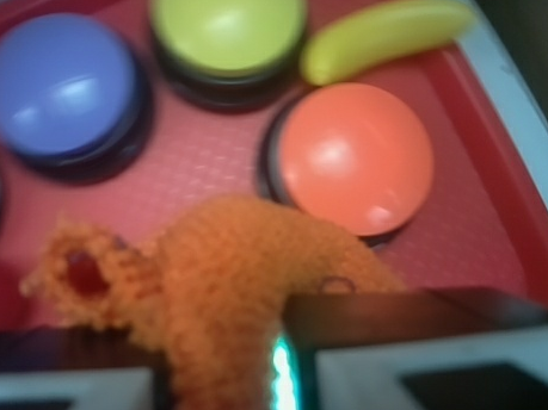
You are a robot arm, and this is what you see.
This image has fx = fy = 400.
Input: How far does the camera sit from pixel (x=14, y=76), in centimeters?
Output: approximately 16.6 cm
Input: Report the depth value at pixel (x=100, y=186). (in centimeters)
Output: approximately 19.6 cm
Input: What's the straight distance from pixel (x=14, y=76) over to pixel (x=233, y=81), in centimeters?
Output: approximately 10.1 cm
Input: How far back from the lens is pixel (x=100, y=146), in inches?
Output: approximately 6.9 in
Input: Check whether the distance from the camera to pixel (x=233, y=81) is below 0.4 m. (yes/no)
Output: yes
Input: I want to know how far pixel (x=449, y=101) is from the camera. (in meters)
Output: approximately 0.225 m
